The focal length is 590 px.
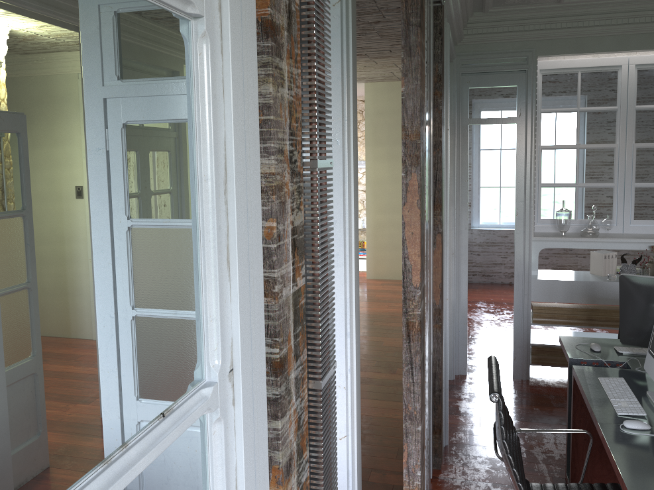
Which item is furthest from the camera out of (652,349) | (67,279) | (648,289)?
(648,289)

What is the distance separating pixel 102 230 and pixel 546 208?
503 centimetres

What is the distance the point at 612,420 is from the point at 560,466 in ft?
3.97

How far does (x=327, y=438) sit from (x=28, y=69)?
875mm

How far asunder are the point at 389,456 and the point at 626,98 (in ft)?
11.2

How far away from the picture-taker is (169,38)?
638 millimetres

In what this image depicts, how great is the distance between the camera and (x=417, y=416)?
2.25 m

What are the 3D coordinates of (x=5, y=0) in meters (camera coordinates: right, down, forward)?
(-0.23, -0.18, 0.41)

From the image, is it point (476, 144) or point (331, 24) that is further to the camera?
point (476, 144)

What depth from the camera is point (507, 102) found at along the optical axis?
4742 mm

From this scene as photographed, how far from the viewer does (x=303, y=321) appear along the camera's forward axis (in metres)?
1.04

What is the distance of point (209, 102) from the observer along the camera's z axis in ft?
2.33

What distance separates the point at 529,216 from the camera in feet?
15.7

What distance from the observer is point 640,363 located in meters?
3.27

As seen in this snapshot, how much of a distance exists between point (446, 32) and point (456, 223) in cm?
184

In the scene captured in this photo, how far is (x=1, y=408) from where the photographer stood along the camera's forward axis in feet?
1.41

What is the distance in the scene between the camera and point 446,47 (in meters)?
3.51

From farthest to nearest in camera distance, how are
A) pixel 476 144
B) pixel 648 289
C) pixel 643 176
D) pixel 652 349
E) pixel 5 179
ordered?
pixel 476 144
pixel 643 176
pixel 648 289
pixel 652 349
pixel 5 179

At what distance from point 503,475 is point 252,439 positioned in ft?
10.3

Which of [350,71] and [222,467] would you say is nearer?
[222,467]

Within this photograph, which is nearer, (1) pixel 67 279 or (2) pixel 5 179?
(2) pixel 5 179

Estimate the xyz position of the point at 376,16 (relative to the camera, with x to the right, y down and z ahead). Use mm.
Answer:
(394, -1808, 4565)

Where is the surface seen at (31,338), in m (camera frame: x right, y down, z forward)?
(-0.23, 0.07, 0.46)
